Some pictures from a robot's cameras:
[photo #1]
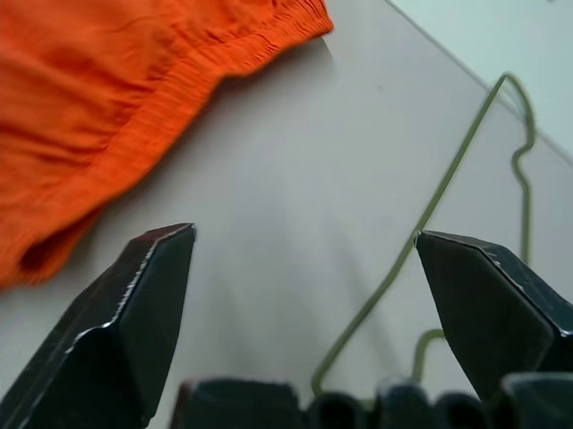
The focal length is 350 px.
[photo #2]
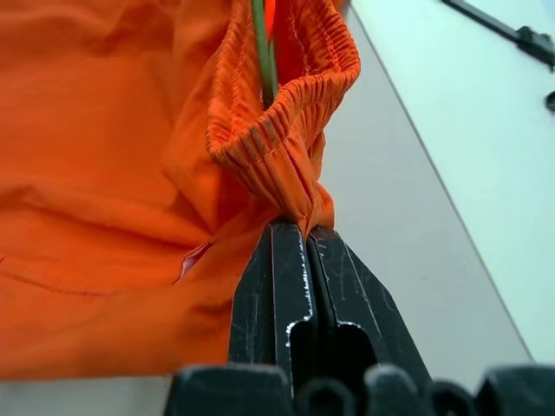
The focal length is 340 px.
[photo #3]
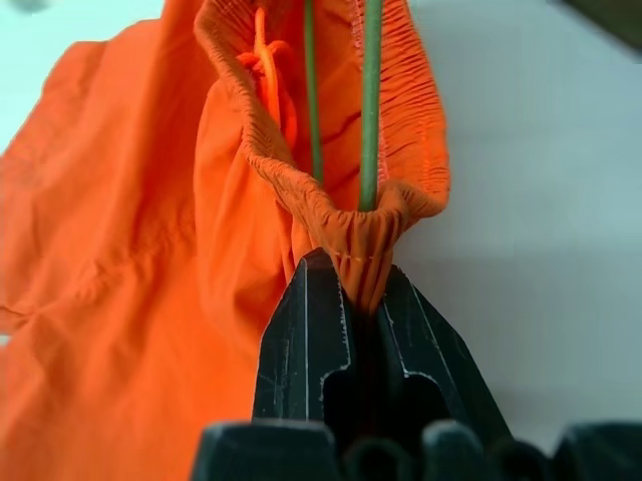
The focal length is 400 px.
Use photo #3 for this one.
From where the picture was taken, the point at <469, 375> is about 6.0cm away.
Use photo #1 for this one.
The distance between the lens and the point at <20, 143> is 15.1cm.
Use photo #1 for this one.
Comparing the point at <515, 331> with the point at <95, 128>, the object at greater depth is the point at <95, 128>.
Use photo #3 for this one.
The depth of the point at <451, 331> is 6.5cm.
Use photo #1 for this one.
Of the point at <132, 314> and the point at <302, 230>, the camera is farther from the point at <302, 230>.
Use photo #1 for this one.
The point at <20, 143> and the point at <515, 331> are 18.6cm apart.
